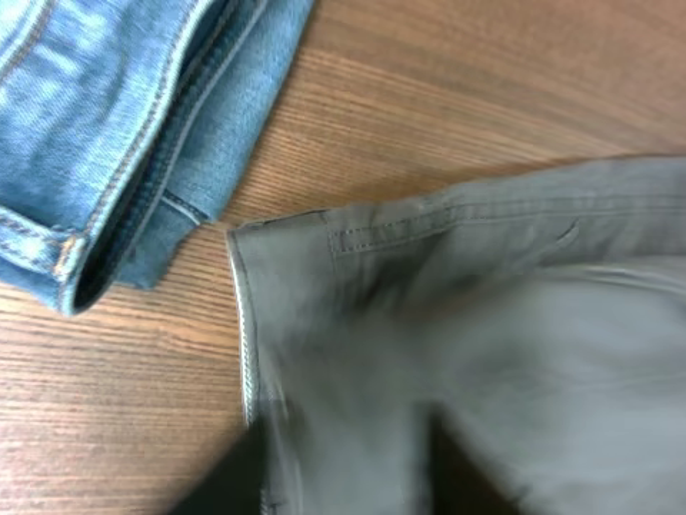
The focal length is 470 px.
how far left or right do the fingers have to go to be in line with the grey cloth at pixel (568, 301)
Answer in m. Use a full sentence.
In the left-right direction, the grey cloth at pixel (568, 301) is displaced from the claw by 0.114 m right.
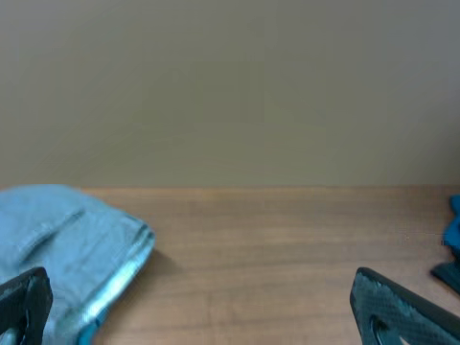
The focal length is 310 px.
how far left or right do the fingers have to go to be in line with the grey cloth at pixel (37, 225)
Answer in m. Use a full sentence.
In the left-right direction, the grey cloth at pixel (37, 225) is displaced from the claw by 0.237 m left.
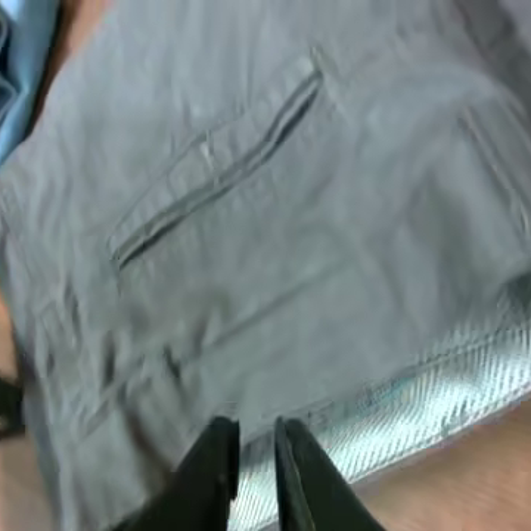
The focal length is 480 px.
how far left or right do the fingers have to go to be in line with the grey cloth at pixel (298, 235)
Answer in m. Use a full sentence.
In the left-right direction, the grey cloth at pixel (298, 235) is displaced from the claw by 0.017 m right.
